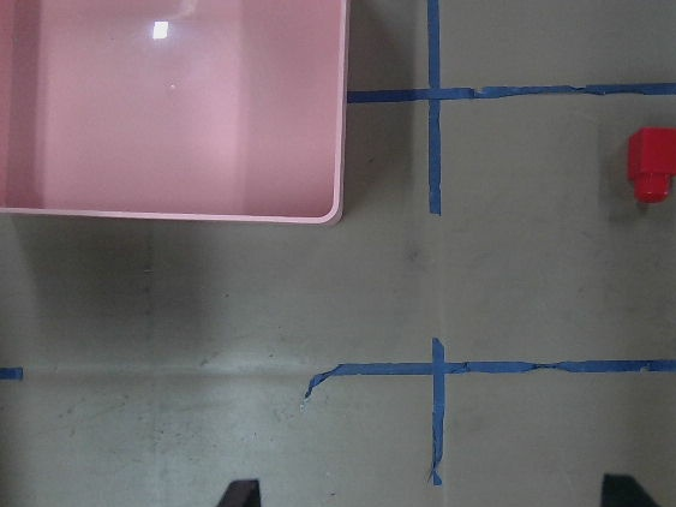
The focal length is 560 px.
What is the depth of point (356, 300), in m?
0.490
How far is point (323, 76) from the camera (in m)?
0.489
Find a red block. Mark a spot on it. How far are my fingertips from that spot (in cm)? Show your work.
Where the fingertips would meet: at (427, 489), depth ≈ 16.0 cm
Red block: at (654, 162), depth ≈ 45.0 cm
Forward = object depth − fingertip depth = 45.0 − 16.0 = 29.0 cm
Right of the fingertips ≈ 20.5 cm
Down from the fingertips ≈ -15.9 cm
Total distance = √(forward² + right² + down²) = √(29.0² + 20.5² + (-15.9)²) = 38.9 cm
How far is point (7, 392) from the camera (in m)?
0.501
